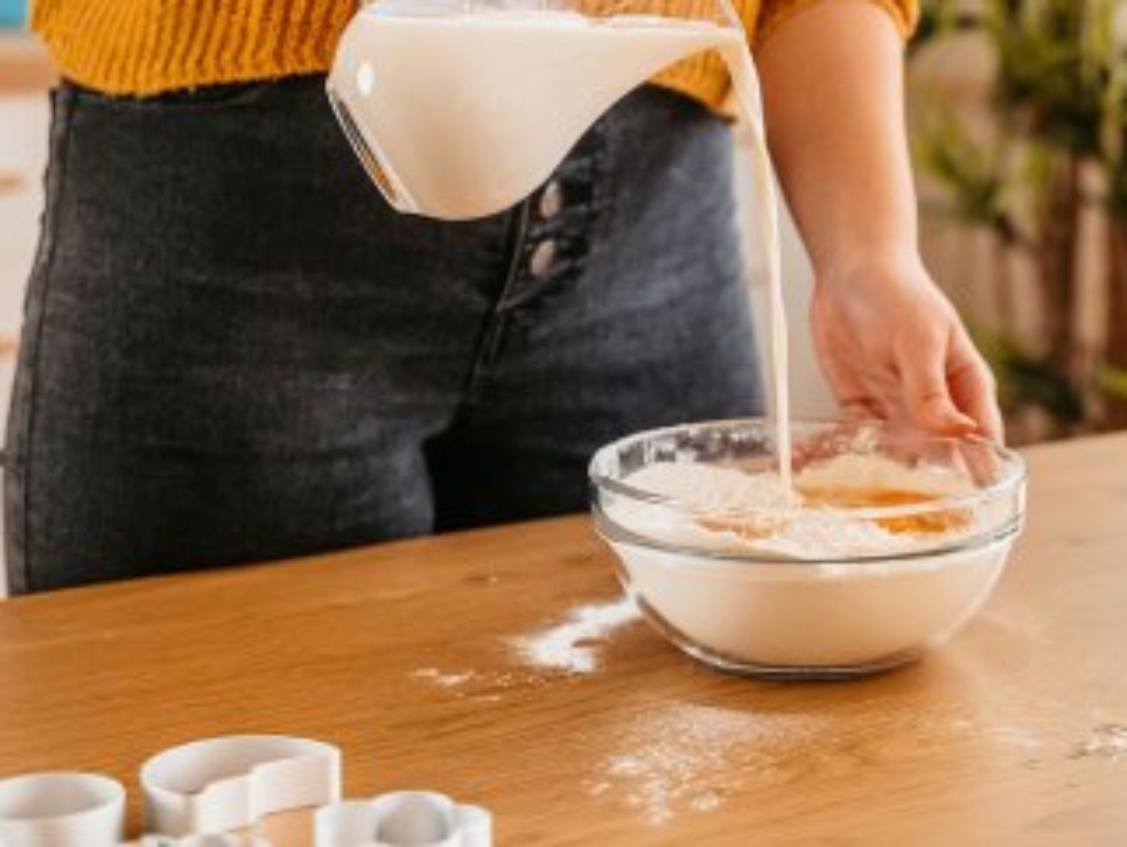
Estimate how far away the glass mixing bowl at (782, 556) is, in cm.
98.6
